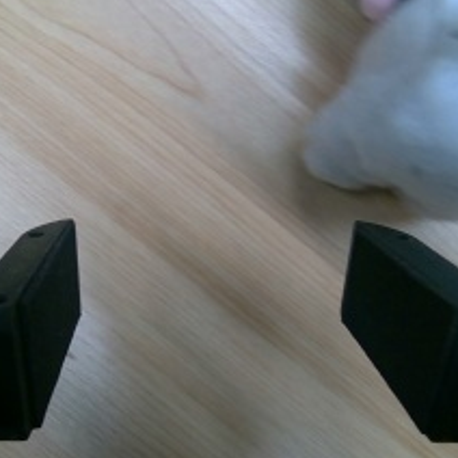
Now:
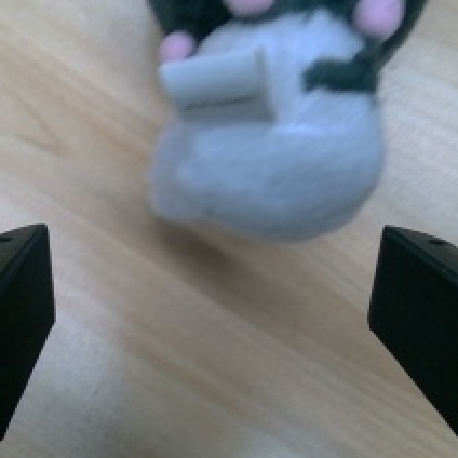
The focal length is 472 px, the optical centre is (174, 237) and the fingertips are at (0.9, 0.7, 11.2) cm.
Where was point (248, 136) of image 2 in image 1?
out of view
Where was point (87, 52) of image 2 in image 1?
out of view
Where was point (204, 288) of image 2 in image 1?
[336, 264]
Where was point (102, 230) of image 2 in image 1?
[236, 188]
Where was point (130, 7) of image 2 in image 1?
out of view
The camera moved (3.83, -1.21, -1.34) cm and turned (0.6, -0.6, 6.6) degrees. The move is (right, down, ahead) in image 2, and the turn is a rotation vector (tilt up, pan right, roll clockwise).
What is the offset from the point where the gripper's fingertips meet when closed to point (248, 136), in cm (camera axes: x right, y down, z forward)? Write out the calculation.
Match in image 1: out of view, so can't triangulate
Depth by eye ≈ 9.0 cm
Right of the camera = (x − centre x) × depth ÷ focal length = (248 − 174) × 9.0 ÷ 472 = 1.4 cm
Down from the camera = (y − centre y) × depth ÷ focal length = (136 − 237) × 9.0 ÷ 472 = -1.9 cm
Offset = (right, down, depth) − fingertips = (1.4, -1.9, 9.0) − (0.9, 0.7, 11.2) = (0.5, -2.6, -2.2) cm
Between the fingers? no
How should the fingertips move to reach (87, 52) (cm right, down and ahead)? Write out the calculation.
Match in image 1: out of view, so can't triangulate
Depth by eye ≈ 14.3 cm
Right of the camera = (x − centre x) × depth ÷ focal length = (87 − 174) × 14.3 ÷ 472 = -2.6 cm
Down from the camera = (y − centre y) × depth ÷ focal length = (52 − 237) × 14.3 ÷ 472 = -5.6 cm
Offset = (right, down, depth) − fingertips = (-2.6, -5.6, 14.3) − (0.9, 0.7, 11.2) = (-3.5, -6.3, 3.1) cm
Between the fingers? no
